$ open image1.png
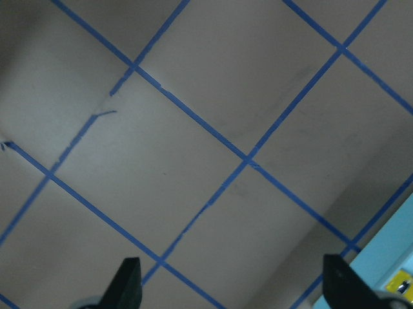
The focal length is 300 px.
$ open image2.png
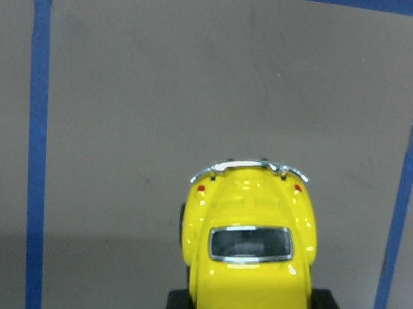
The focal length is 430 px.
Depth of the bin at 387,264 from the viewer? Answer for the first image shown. about 17.5 inches
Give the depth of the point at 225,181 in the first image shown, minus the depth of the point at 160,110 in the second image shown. 9.9 inches
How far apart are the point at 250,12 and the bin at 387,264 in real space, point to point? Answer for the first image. about 17.6 inches
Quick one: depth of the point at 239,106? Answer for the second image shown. about 10.7 inches
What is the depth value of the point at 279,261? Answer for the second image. about 5.2 inches
